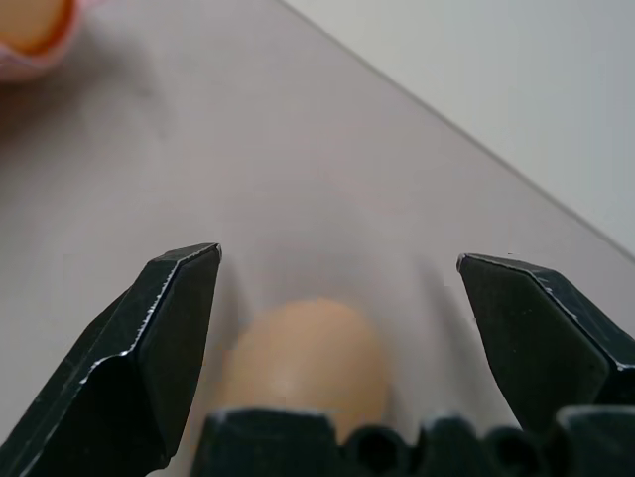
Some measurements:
### distance from camera to point (319, 264), in millimetres? No need to be exact. Number only.
125

### distance from camera to point (525, 342), in millimetres? No need to be exact. Number only.
74

### distance from camera to point (146, 462), in millimetres? No need to be exact. Number only.
63

### distance from camera to point (306, 351), in millimetres? No need to be exact. Number only.
92

